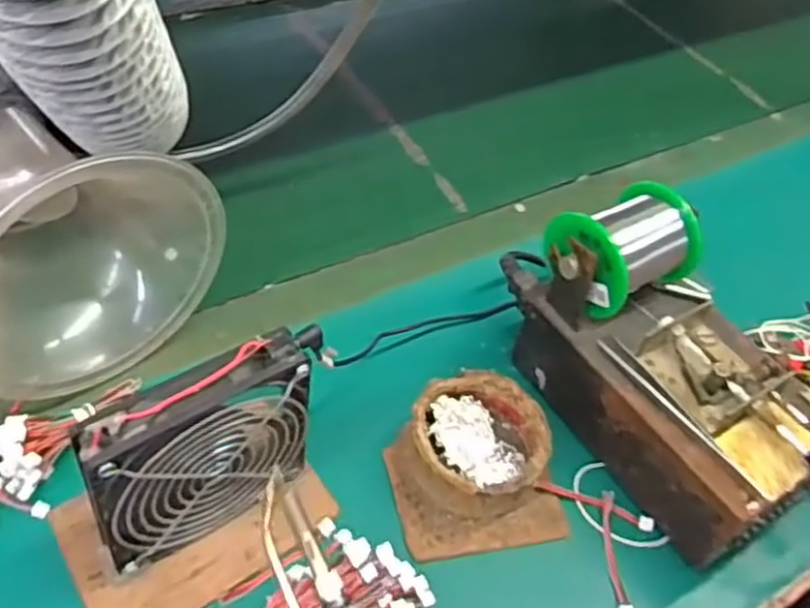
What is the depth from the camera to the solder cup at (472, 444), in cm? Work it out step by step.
Edges: (481, 371), (481, 518)
Real span parallel to the image plane ~ 9.2 cm
Span in the image = 518 - 371 = 147 px
Focal length ~ 770 px
Distance = focal length * real span / span in the image = 770 * 9.2 / 147 = 48.2 cm
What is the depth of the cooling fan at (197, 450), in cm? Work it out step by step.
Edges: (77, 461), (322, 347)
Real span parallel to the image plane ~ 14.5 cm
Span in the image = sqrt((322 - 77)**2 + (461 - 347)**2) = 270 px
Distance = focal length * real span / span in the image = 770 * 14.5 / 270 = 41.4 cm
